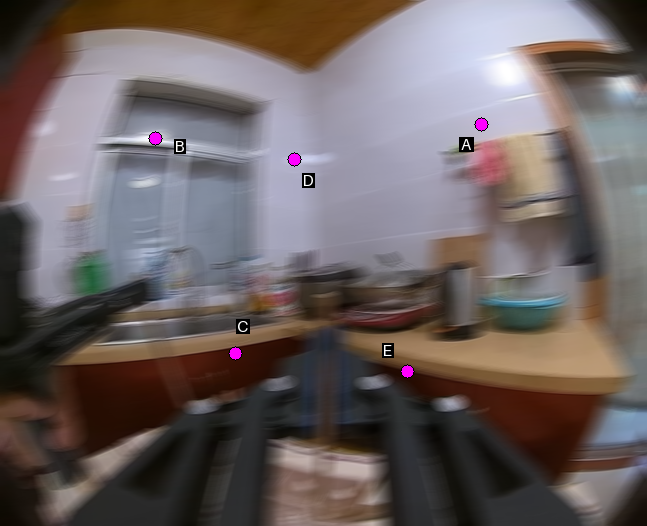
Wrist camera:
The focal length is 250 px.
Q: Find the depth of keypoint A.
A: 84.3 centimeters.
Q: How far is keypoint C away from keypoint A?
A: 147.1 centimeters.
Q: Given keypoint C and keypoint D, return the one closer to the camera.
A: Keypoint C.
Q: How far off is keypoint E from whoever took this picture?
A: 60.0 centimeters.
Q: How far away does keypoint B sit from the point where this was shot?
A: 114.4 centimeters.
